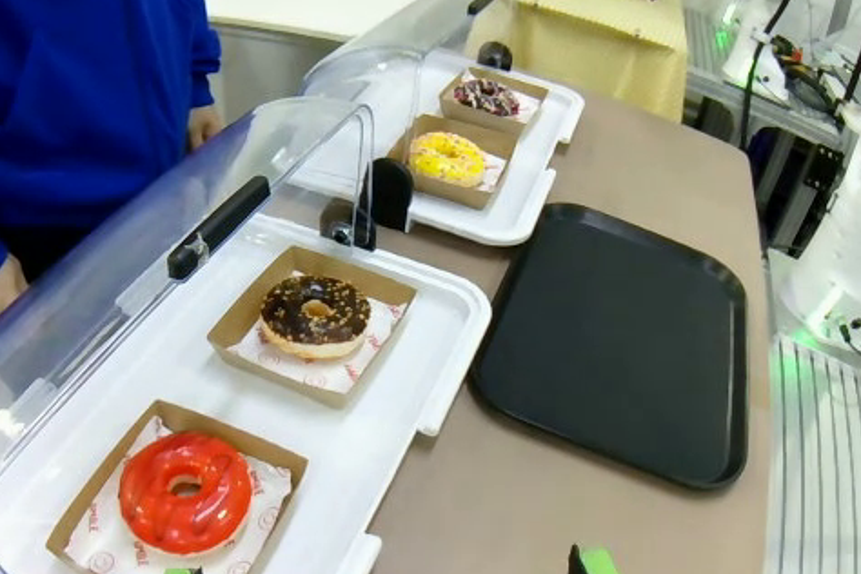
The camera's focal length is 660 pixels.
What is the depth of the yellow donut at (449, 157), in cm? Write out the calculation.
True span ≈ 9.0 cm
Edge pixels: (410, 145), (483, 168)
Span in pixels = sqrt((483 - 410)^2 + (168 - 145)^2) = 77 px
Distance from the camera = focal length * true span / span in pixels = 660 * 9.0 / 77 = 77.1 cm
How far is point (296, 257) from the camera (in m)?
0.619
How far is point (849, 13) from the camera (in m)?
1.315
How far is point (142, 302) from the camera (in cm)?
32.9
